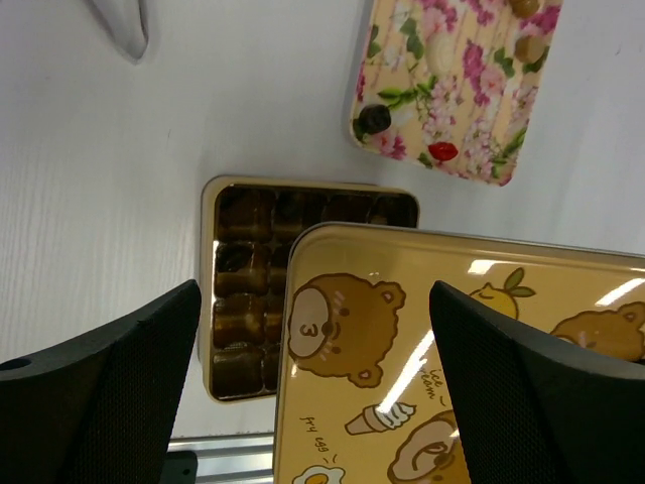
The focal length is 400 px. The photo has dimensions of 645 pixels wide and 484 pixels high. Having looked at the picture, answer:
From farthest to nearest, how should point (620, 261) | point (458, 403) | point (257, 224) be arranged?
point (257, 224)
point (620, 261)
point (458, 403)

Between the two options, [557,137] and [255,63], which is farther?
[557,137]

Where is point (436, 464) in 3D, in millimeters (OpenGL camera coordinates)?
(62, -120, -214)

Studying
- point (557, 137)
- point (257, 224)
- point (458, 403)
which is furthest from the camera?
point (557, 137)

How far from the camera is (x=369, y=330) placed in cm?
18.3

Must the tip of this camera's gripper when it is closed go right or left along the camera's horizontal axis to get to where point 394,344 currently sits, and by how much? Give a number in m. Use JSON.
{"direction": "right", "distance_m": 0.037}

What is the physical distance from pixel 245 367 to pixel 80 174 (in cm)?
19.6

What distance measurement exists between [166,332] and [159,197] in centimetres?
23.1

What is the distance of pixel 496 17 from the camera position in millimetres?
397

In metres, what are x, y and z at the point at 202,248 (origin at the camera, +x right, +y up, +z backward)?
(-0.102, -0.004, -0.331)

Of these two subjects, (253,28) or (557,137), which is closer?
(253,28)

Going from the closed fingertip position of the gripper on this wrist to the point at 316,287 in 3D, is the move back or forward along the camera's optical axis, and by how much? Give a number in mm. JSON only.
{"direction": "forward", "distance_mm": 27}

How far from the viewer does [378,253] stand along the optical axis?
0.562ft

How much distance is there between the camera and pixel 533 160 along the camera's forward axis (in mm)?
464

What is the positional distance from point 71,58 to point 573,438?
0.345 meters

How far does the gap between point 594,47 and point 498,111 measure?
0.535ft

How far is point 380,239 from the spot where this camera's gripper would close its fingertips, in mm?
40

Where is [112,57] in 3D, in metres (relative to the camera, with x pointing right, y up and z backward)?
(-0.153, 0.135, -0.284)

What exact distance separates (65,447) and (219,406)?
1.104ft

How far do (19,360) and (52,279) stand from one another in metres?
0.270

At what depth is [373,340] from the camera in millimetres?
185

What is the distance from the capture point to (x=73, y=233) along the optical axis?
0.299m

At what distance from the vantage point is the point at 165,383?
0.112 metres

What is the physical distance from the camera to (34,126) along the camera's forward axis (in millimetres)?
276

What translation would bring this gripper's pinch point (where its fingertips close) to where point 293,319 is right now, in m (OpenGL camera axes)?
(-0.010, -0.016, -0.031)

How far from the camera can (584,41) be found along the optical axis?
455 mm

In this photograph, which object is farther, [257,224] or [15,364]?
[257,224]
